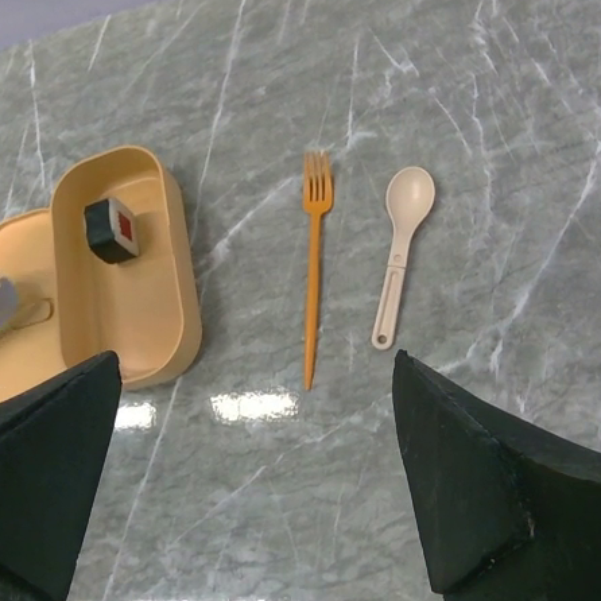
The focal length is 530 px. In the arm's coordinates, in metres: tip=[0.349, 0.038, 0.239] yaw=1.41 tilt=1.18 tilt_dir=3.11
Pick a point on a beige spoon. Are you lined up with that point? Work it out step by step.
Beige spoon: pixel (410, 192)
Where the gripper would land, going straight down: (363, 418)
Error right in the picture ≈ 0.042 m
Error up in the picture ≈ 0.158 m
Picture right, in the arm's axes = (cos(yaw), sin(yaw)) = (cos(1.41), sin(1.41)) = (0.160, 0.987)
Picture up, in the arm's axes = (-sin(yaw), cos(yaw)) = (-0.987, 0.160)
Move = error right × picture right + error up × picture up = 0.042 × (0.160, 0.987) + 0.158 × (-0.987, 0.160) = (-0.149, 0.067) m
Goal = tip + move = (0.349, 0.038) + (-0.149, 0.067) = (0.200, 0.105) m
Distance to move = √((-0.149)² + 0.067²) = 0.163 m
Lined up (within 0.02 m)? 0.163 ≥ 0.02, so no
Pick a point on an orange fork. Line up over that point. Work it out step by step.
Orange fork: pixel (317, 162)
Where the gripper would land, going straight down: (363, 418)
Error right in the picture ≈ -0.025 m
Error up in the picture ≈ 0.194 m
Picture right, in the arm's axes = (cos(yaw), sin(yaw)) = (cos(1.41), sin(1.41)) = (0.160, 0.987)
Picture up, in the arm's axes = (-sin(yaw), cos(yaw)) = (-0.987, 0.160)
Move = error right × picture right + error up × picture up = -0.025 × (0.160, 0.987) + 0.194 × (-0.987, 0.160) = (-0.195, 0.006) m
Goal = tip + move = (0.349, 0.038) + (-0.195, 0.006) = (0.154, 0.044) m
Distance to move = √((-0.195)² + 0.006²) = 0.195 m
Already lined up (within 0.02 m)? 0.195 ≥ 0.02, so no
